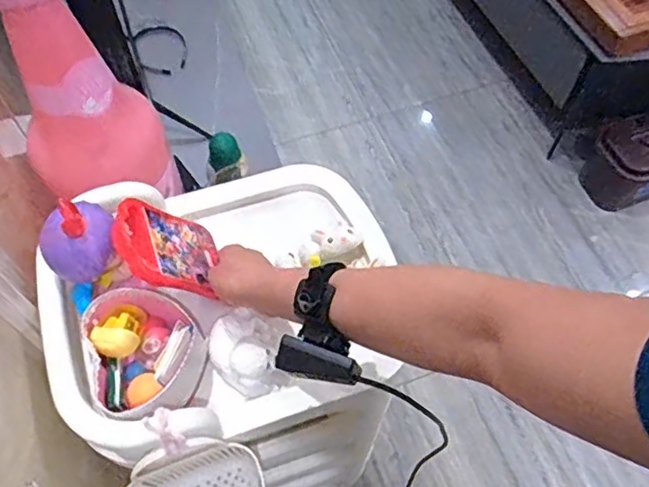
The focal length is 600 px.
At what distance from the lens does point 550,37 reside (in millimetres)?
1624

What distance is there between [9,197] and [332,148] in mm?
1216

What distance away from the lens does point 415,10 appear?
7.127 ft

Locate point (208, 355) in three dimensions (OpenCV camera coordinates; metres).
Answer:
(-0.124, 0.119, 0.635)

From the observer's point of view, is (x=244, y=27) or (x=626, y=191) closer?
(x=626, y=191)

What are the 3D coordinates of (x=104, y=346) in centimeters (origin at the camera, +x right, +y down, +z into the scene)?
(-21.3, 9.9, 57.6)

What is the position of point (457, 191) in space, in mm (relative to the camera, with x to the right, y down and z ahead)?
(389, -153, 1750)

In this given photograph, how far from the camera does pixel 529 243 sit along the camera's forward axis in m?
1.641

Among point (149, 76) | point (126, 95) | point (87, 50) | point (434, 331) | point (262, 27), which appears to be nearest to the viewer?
point (434, 331)

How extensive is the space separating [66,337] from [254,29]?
1.748 metres

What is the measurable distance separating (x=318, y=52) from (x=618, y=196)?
105.4cm

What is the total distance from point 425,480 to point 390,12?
158.5 cm

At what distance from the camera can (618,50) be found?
4.751ft

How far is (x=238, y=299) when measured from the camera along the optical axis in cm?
55.9

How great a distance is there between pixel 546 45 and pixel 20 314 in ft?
5.061

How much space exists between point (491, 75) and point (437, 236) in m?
0.699

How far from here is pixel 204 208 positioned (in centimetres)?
71.2

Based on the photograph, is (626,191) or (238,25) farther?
(238,25)

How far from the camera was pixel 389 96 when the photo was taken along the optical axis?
1935 mm

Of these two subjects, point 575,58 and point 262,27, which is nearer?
point 575,58

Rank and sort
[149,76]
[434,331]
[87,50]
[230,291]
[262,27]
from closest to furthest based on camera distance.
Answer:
[434,331] → [230,291] → [87,50] → [149,76] → [262,27]

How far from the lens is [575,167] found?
5.626 ft

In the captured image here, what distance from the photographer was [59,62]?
0.648 metres
